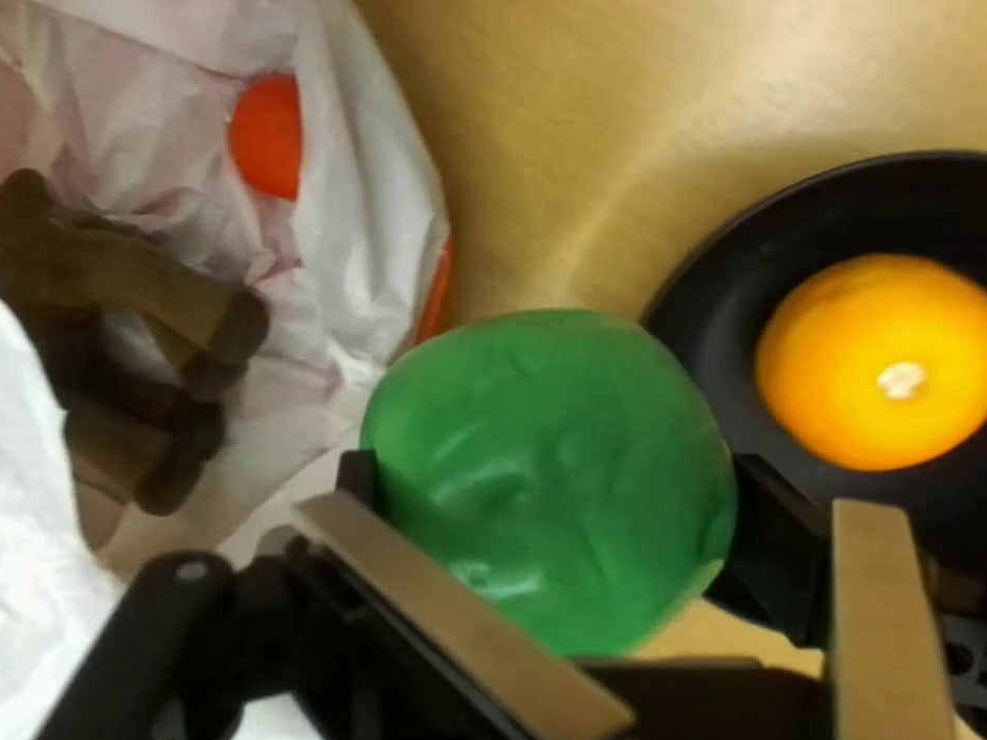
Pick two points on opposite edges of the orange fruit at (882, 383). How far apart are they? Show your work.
Real size ≈ 7.4 cm
Opposite edges: (882, 254), (882, 470)
Apparent size = 470 - 254 = 216 px
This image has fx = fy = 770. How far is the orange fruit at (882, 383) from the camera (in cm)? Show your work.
Distance = focal length · real size / apparent size = 770 · 7.4 / 216 = 26.4 cm
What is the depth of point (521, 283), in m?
0.322
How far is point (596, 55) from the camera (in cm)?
28.7
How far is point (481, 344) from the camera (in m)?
0.153
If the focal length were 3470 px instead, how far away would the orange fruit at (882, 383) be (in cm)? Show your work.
Distance = focal length · real size / apparent size = 3470 · 7.4 / 216 = 118.9 cm
